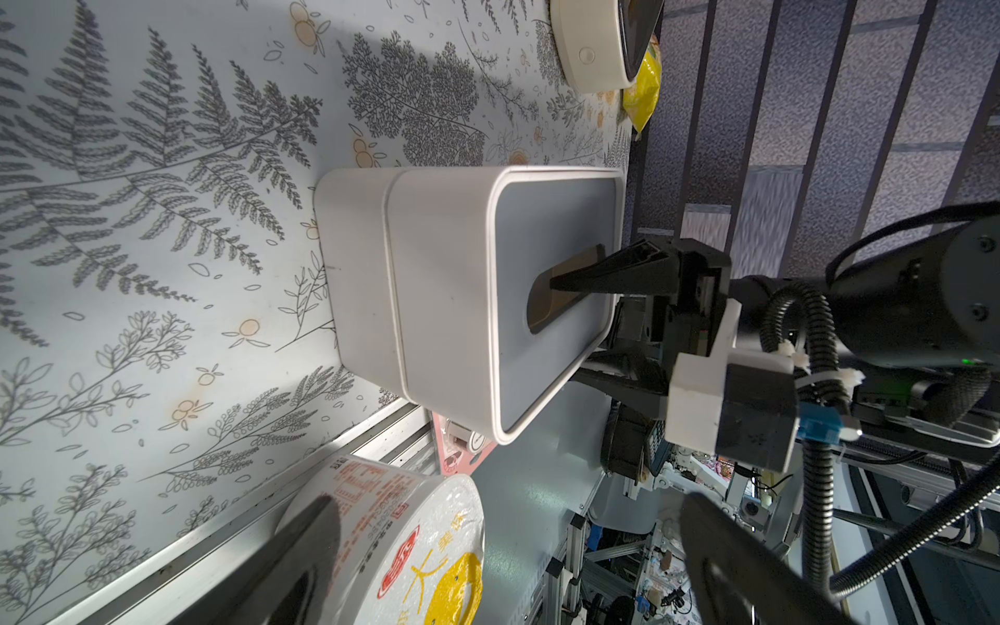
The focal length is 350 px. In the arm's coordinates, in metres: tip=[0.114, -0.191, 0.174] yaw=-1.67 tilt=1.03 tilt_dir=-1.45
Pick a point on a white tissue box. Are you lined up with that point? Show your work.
White tissue box: pixel (444, 302)
Going straight down, the gripper lands at: (235, 372)
Error right in the image ≈ 0.047 m
Error up in the image ≈ 0.035 m
Image right, in the arm's axes = (cos(yaw), sin(yaw)) = (cos(-1.67), sin(-1.67)) = (-0.099, -0.995)
Image up, in the arm's axes = (-sin(yaw), cos(yaw)) = (0.995, -0.099)
Move = error right × image right + error up × image up = 0.047 × (-0.099, -0.995) + 0.035 × (0.995, -0.099) = (0.030, -0.050) m
Target = tip + move = (0.114, -0.191) + (0.030, -0.050) = (0.144, -0.241) m
Distance to move = √(0.030² + (-0.050)²) = 0.058 m
Lined up (within 0.02 m)? 0.058 ≥ 0.02, so no
